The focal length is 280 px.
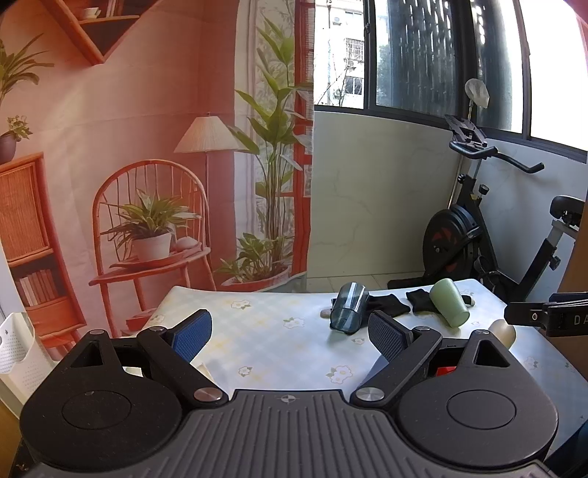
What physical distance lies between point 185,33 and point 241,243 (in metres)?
0.80

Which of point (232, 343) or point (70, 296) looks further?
point (70, 296)

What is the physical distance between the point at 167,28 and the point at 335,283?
150.4cm

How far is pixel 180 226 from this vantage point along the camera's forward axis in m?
0.87

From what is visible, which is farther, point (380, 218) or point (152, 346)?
point (380, 218)

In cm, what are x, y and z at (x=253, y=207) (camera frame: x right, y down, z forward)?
(-13.7, -16.0, 103.9)

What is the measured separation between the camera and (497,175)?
3.774 feet

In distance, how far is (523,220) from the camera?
0.98 meters

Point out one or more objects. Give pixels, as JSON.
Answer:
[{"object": "white basket", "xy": [15, 346]}, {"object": "clear cup", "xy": [349, 307]}]

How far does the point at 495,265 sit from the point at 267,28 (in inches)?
53.36

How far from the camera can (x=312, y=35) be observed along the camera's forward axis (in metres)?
0.90

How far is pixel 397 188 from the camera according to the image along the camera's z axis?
58.41 inches

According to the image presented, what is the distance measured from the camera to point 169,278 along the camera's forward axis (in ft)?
2.94

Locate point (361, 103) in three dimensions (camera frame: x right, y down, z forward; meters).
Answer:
(0.418, -0.849, 1.402)

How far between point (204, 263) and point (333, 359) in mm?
669

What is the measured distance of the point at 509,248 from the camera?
1.09 metres

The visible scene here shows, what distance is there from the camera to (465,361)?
2.66 inches

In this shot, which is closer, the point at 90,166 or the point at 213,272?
the point at 90,166
